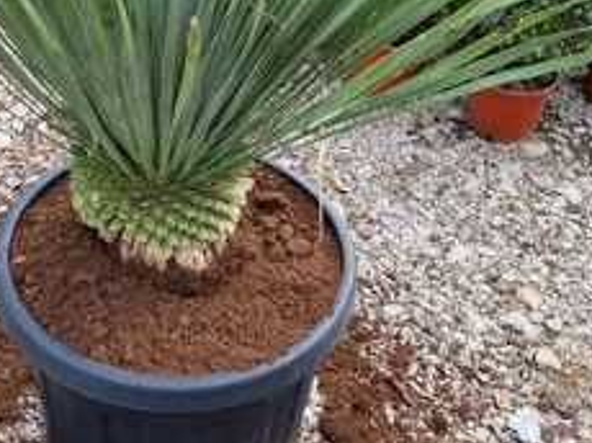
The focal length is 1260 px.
Prompt: Depth to the black nursery pot near <168, 418>, please.
A. 156 cm
B. 77 cm
Response: A. 156 cm

Prompt: is the plastic pot rim near <166, 385> further away than 290 cm from cam
A. No
B. Yes
Response: A. No

Prompt: Check whether the distance from the camera to pixel <168, 251> is below 400 cm.
A. No
B. Yes
Response: B. Yes

